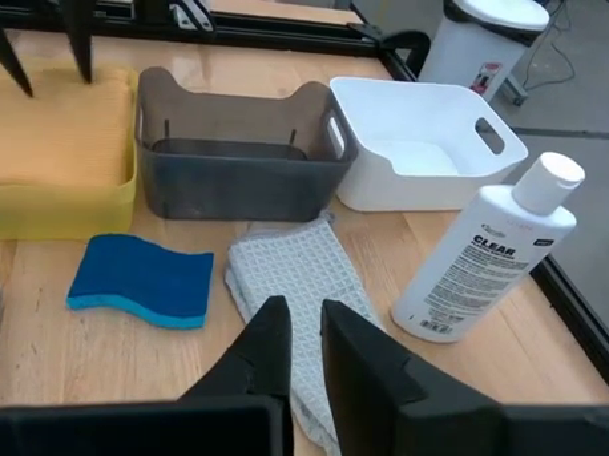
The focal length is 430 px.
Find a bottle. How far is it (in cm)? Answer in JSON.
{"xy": [512, 224], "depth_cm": 26.7}
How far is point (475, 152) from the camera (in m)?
0.509
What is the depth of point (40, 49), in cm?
54.3
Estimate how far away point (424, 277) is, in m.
0.330
